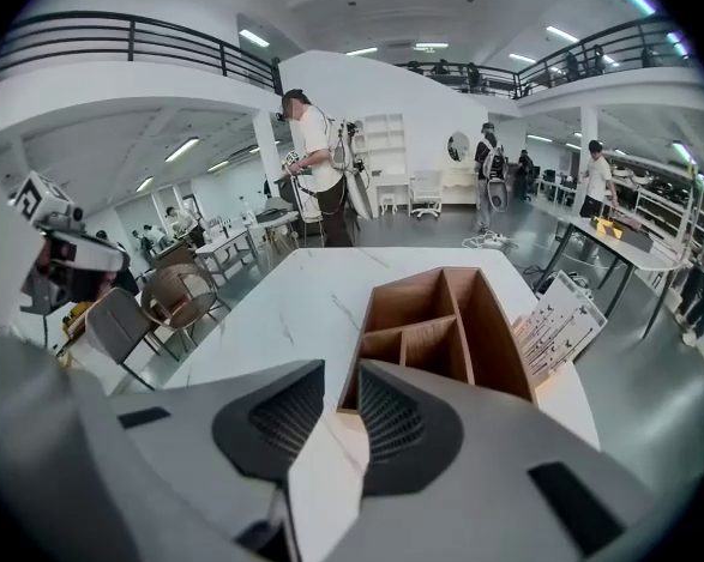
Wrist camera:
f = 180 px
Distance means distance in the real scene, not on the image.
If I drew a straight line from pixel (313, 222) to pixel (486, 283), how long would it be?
about 2.88 meters

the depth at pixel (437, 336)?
about 0.19 meters

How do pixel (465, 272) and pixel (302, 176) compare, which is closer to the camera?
pixel (465, 272)

